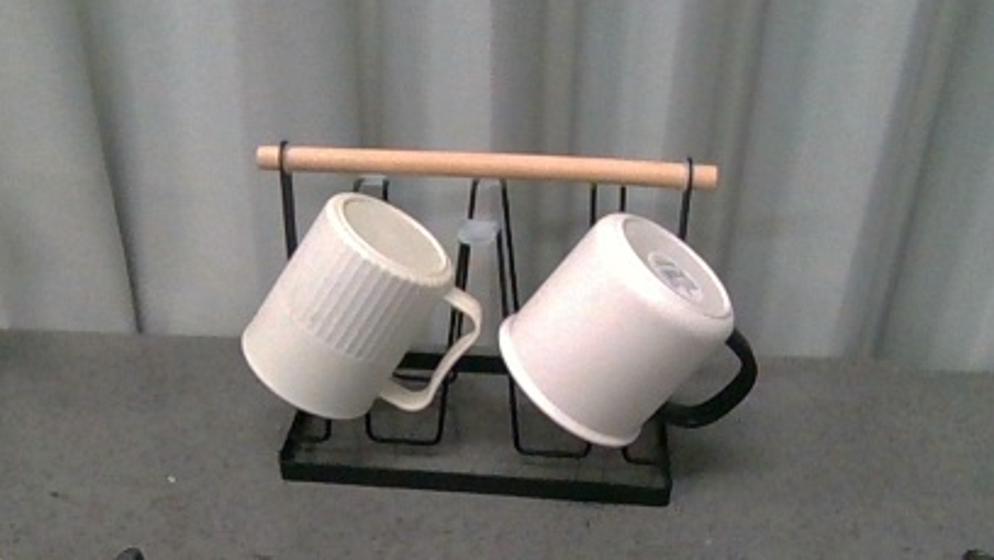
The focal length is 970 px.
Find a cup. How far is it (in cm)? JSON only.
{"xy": [356, 295], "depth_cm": 48.3}
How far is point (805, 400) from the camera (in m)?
0.647
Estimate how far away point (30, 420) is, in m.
0.622
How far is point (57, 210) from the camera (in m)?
0.670
